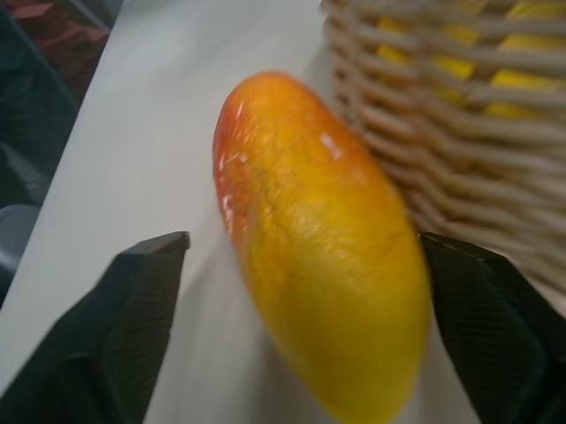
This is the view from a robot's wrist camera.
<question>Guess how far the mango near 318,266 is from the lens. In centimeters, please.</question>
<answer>7.6</answer>
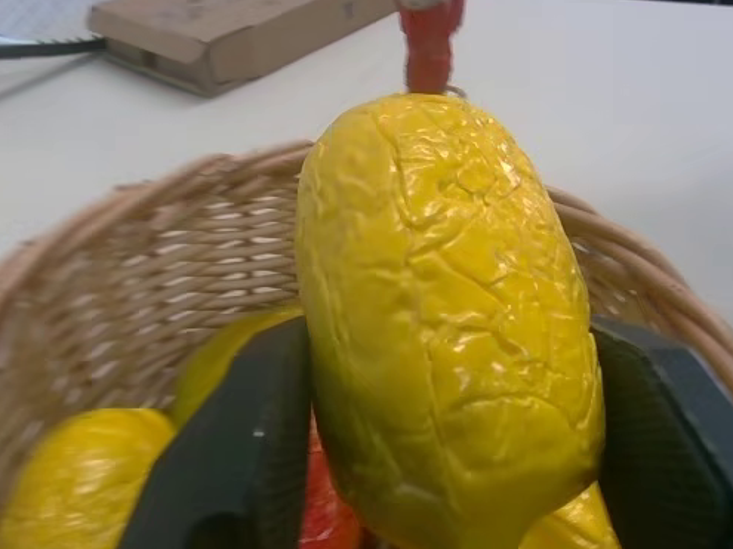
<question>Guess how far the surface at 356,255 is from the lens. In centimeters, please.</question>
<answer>8.3</answer>
